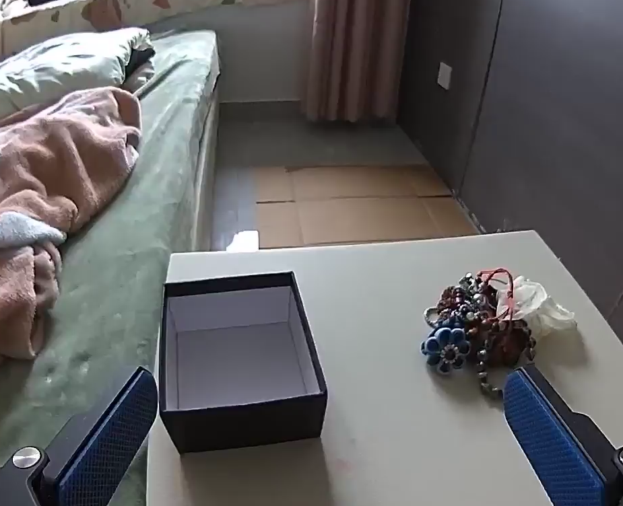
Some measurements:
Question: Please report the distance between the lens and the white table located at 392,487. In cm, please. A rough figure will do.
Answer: 25 centimeters

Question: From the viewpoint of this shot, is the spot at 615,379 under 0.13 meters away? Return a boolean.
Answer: false

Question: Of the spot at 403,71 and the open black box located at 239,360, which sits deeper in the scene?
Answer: the spot at 403,71

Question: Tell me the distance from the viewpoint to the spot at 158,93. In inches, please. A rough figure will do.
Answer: 33 inches

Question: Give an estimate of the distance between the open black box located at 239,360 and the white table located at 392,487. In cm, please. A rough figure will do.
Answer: 15 centimeters

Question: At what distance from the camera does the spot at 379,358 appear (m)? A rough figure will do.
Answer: 0.34 meters

